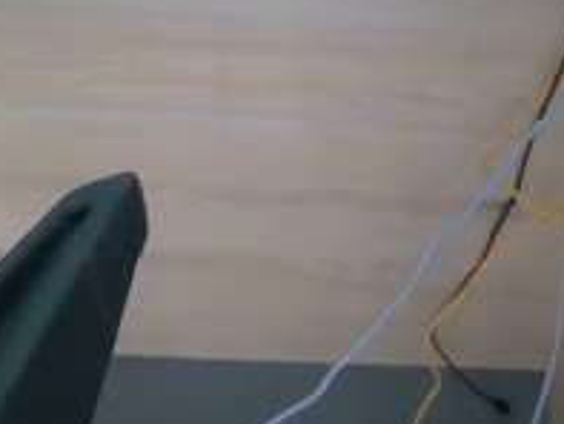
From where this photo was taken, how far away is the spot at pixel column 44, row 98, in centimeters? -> About 106.6 cm from the camera.
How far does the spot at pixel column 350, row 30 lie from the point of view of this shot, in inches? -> 37.5 in, roughly.
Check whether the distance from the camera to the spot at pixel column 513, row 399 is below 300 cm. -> yep
